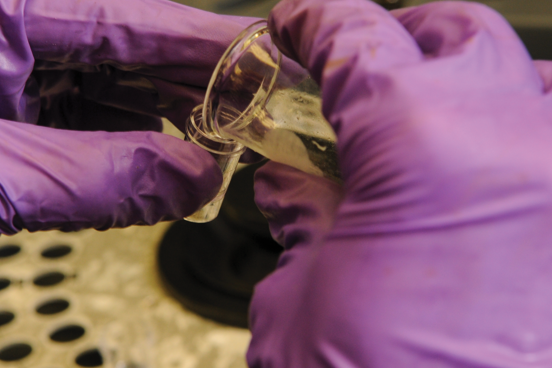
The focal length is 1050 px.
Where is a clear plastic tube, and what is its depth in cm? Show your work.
Position in the image: (219, 153)
Endpoints: (201, 105), (216, 217)
Span in pixels = sqrt((216 - 201)^2 + (217 - 105)^2) = 113 px
Physical span ≈ 3.0 cm
Distance from the camera = focal length * physical span / span in pixels = 1050 * 3.0 / 113 = 27.9 cm
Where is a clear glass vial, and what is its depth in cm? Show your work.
Position in the image: (270, 105)
Endpoints: (225, 53), (337, 181)
Span in pixels = sqrt((337 - 225)^2 + (181 - 53)^2) = 170 px
Physical span ≈ 4.3 cm
Distance from the camera = focal length * physical span / span in pixels = 1050 * 4.3 / 170 = 26.6 cm
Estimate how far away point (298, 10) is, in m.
0.25
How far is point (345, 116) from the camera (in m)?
0.23
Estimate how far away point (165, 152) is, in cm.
27.4
